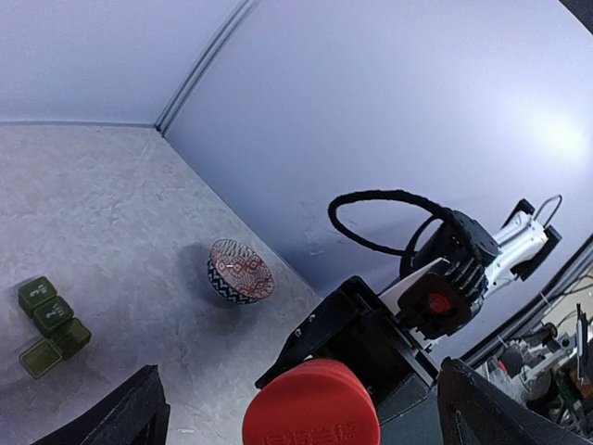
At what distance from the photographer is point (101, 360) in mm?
284

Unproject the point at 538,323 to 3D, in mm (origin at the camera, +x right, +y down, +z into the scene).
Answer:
(581, 240, 614)

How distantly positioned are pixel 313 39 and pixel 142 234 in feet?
1.86

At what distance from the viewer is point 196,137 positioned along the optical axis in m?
0.83

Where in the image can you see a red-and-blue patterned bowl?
(241,271)

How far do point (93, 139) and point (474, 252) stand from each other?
66.4 centimetres

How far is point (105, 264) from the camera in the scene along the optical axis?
38.1cm

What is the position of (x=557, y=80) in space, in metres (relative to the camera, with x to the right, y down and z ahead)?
(0.586, -0.322, 0.524)

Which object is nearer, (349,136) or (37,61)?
(37,61)

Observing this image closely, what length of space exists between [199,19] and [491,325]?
3.316ft

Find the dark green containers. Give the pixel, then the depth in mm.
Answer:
(51, 320), 249 mm

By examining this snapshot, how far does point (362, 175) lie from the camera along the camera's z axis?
0.71 m

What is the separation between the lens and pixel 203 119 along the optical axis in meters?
0.81

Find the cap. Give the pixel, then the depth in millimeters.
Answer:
(310,406), 104 millimeters

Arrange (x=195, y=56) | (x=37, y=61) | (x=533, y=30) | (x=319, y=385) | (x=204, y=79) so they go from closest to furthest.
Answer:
(x=319, y=385) < (x=37, y=61) < (x=533, y=30) < (x=195, y=56) < (x=204, y=79)

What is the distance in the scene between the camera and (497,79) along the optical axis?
575 millimetres

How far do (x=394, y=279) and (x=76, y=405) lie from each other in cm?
67.0

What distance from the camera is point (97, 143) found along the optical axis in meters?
0.55

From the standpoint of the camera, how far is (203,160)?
832mm
